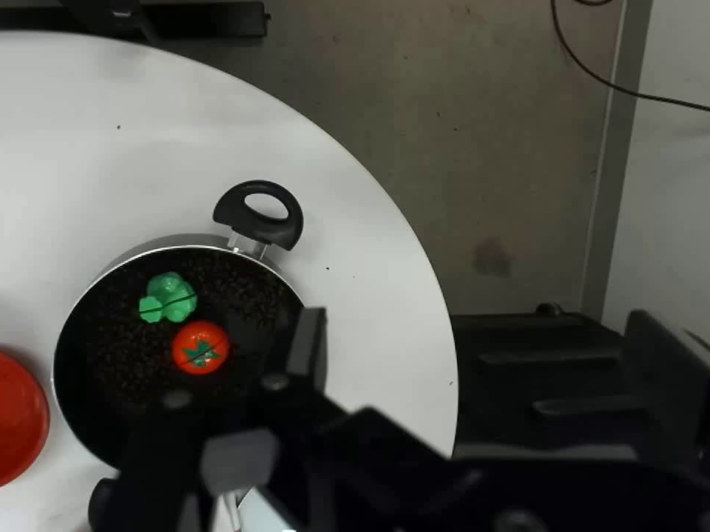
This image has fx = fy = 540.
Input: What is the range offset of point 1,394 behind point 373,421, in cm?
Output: The gap is 48.4 centimeters.
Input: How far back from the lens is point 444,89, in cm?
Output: I'd estimate 142.2 centimeters.
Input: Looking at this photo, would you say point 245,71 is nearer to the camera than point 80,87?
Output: no
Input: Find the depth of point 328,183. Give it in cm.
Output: The camera is 61.1 centimeters from point 328,183.
